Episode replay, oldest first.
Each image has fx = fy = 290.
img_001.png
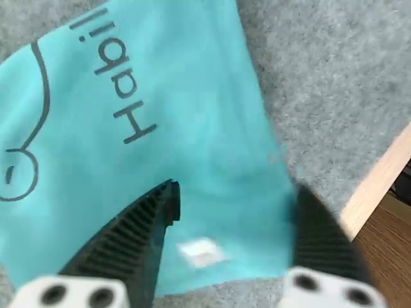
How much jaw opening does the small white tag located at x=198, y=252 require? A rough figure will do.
0.02 meters

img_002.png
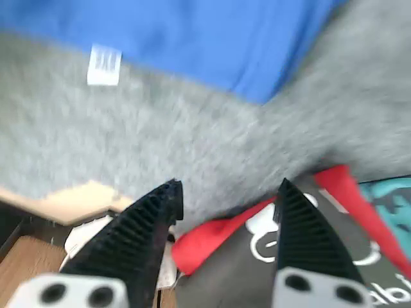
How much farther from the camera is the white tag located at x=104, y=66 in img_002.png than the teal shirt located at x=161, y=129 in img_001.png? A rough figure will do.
0.03 meters

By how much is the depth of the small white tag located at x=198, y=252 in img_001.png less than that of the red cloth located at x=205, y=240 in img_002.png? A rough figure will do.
0.06 meters

